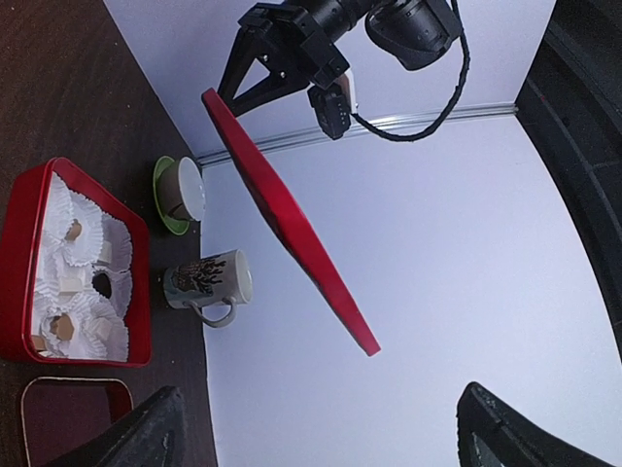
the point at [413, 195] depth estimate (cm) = 76.4
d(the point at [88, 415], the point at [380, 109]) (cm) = 86.7
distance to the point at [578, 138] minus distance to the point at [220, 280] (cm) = 151.3
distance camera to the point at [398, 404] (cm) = 56.8
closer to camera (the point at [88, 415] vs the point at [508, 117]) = point at [88, 415]
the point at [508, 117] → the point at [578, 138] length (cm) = 197.5
